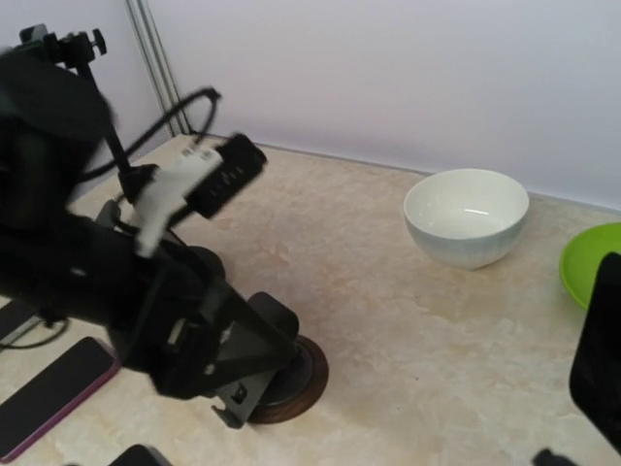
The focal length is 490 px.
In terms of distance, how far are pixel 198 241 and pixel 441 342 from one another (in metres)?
0.334

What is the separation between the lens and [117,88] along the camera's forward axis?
2.847ft

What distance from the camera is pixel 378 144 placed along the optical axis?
69.8 centimetres

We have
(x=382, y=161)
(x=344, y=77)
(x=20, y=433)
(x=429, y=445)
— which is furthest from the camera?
(x=382, y=161)

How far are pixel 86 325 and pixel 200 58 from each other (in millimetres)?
523

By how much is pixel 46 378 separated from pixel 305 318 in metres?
0.269

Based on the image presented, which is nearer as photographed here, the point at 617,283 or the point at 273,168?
the point at 617,283

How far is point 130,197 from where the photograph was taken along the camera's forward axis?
0.466m

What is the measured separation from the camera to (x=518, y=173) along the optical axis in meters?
0.579

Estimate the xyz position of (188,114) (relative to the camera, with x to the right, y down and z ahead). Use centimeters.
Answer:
(-23.7, -24.2, 97.7)

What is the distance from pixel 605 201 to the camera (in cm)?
51.9

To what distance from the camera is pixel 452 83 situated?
569mm

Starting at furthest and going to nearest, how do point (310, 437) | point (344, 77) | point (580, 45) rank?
point (344, 77) > point (580, 45) > point (310, 437)

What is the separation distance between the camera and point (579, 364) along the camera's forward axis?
0.642 feet

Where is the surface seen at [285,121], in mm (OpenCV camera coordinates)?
(-32, -182, 796)

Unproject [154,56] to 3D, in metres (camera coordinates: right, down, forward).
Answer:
(-0.286, -0.335, 0.888)

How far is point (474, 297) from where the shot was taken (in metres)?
0.441

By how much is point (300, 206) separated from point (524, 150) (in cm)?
28.5

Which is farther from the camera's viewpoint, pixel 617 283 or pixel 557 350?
pixel 557 350

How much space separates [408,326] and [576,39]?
335 mm

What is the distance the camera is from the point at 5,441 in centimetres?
39.4

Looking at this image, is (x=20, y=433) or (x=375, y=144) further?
(x=375, y=144)

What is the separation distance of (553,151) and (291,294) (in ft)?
1.116
